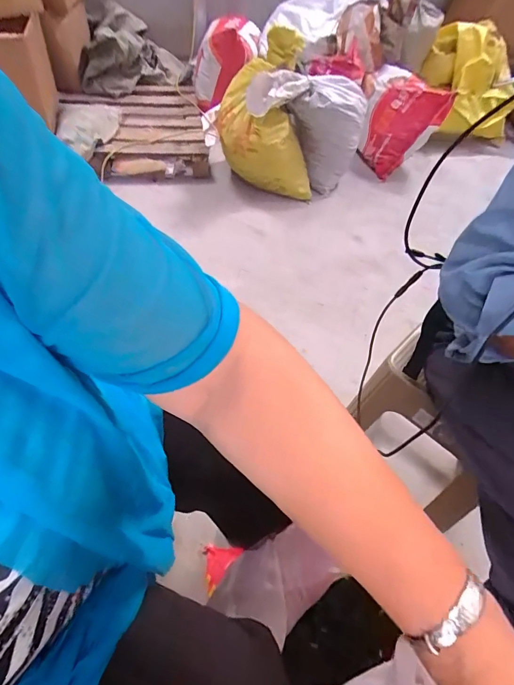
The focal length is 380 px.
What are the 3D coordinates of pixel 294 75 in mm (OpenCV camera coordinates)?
(147, -1050, 1480)

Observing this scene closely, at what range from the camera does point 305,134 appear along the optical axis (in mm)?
1788

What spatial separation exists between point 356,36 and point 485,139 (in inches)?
37.17

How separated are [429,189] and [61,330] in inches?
110.36

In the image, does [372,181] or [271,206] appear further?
[372,181]

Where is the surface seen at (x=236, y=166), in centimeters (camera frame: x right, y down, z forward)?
(-9.7, -81.7, 174.6)

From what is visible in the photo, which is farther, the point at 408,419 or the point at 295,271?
the point at 295,271

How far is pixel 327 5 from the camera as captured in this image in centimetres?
207.8

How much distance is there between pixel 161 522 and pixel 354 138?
1.82 m

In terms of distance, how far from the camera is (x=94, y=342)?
18.9cm

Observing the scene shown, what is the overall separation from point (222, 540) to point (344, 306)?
1023 mm

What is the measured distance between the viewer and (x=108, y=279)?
181mm

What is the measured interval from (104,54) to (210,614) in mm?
2382

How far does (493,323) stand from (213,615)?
0.40m

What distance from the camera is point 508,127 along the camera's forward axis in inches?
77.14

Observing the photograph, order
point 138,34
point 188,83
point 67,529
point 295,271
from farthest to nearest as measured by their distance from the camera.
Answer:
point 188,83, point 138,34, point 295,271, point 67,529

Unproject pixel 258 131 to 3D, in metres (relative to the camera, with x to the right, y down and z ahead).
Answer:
(0.007, -0.892, 1.591)

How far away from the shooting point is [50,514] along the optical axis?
0.663 feet

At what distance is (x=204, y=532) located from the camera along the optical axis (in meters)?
0.91

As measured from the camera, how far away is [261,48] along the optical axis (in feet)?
6.38

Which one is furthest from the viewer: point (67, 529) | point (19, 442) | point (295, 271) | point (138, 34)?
point (138, 34)

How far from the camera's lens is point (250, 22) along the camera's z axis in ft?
6.32

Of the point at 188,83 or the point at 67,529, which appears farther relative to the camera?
the point at 188,83
